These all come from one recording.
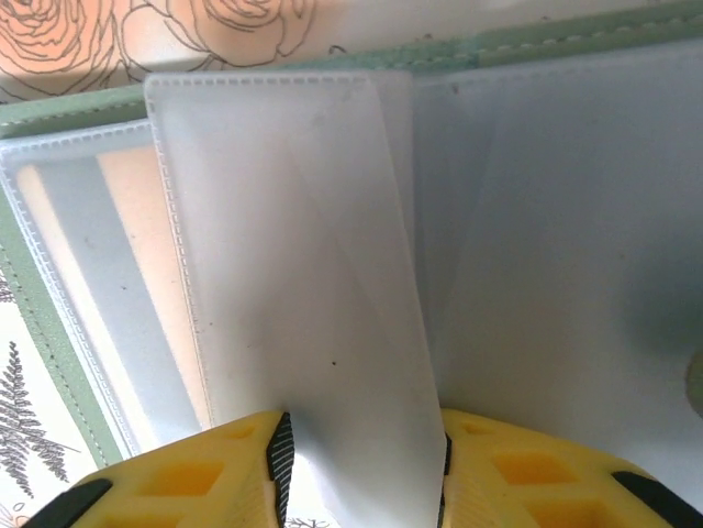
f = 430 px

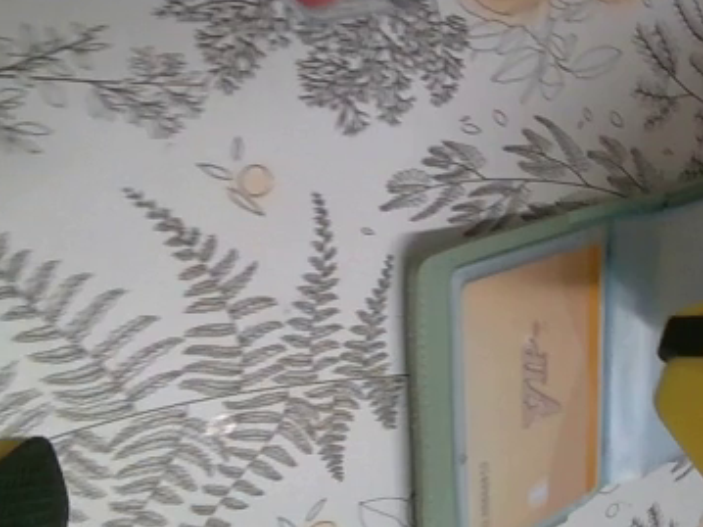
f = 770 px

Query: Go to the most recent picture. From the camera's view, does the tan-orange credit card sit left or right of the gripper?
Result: right
